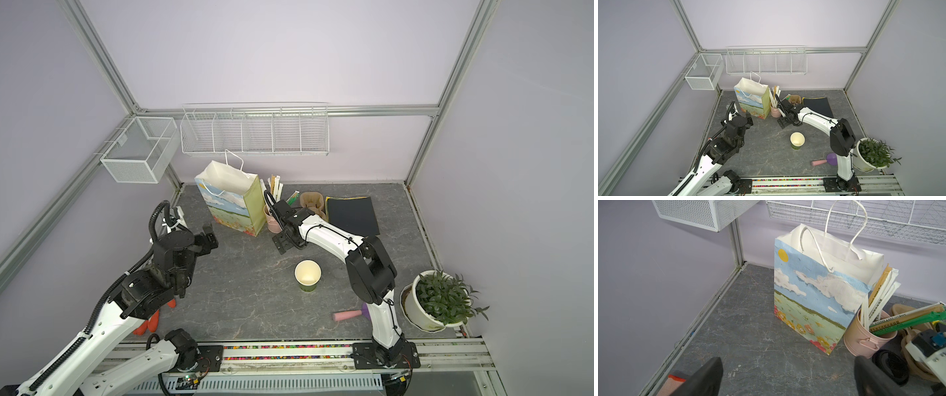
which way to nudge the arm for the black round lid at (890, 366), left or right
(1) right (2) left
=> 1
What's the z-distance of the black round lid at (890, 366) from the camera?
(1) 81.9 cm (2) 38.9 cm
=> 2
